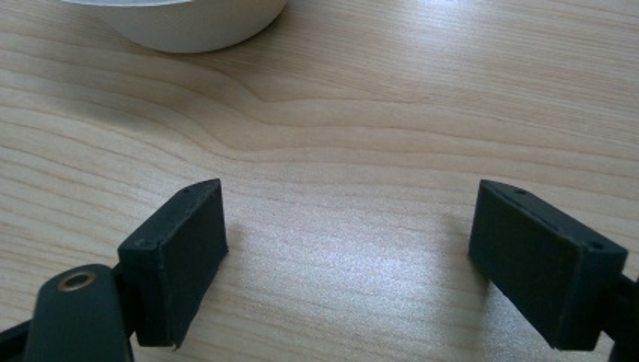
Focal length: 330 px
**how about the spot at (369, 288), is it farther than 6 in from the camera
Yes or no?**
no

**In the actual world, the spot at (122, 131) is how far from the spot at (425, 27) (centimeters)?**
13.9

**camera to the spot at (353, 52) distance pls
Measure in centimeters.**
14.6

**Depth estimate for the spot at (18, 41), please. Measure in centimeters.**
15.0

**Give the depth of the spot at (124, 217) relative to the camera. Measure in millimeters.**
108

